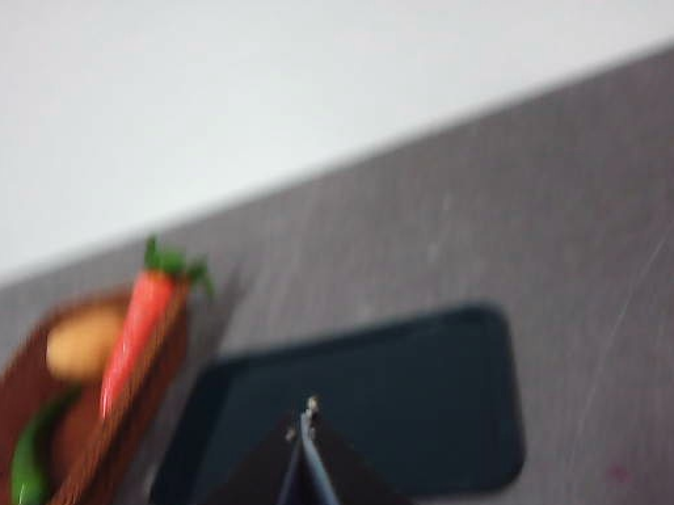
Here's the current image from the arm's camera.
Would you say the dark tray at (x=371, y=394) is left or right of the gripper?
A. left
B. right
B. right
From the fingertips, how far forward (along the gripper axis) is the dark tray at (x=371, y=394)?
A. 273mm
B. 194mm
A. 273mm
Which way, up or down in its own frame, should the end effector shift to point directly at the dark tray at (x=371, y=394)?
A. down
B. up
A. down
